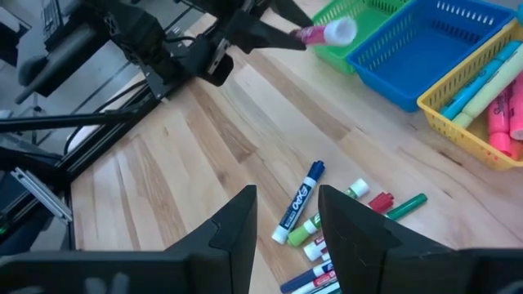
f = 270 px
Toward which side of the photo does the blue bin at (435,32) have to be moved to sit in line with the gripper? left
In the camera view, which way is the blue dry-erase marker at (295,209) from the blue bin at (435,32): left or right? left
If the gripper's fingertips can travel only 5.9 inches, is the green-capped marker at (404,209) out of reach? yes
